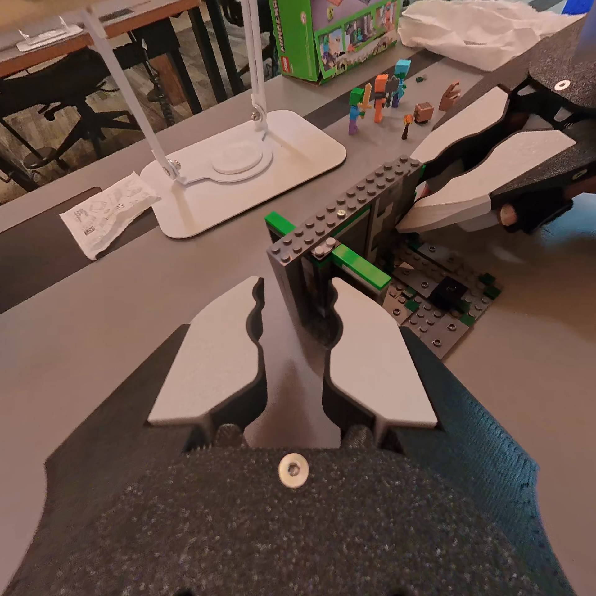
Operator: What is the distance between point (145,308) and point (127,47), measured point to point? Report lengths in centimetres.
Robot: About 150.5 cm, straight-line.
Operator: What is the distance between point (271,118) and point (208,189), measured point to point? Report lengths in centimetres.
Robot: About 15.9 cm, straight-line.
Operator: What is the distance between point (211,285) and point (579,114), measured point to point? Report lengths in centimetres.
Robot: About 25.7 cm, straight-line.
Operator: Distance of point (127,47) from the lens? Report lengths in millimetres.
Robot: Maybe 1072 mm.
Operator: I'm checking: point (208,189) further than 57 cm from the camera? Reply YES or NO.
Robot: NO
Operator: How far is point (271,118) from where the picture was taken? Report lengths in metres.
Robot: The depth is 0.353 m.
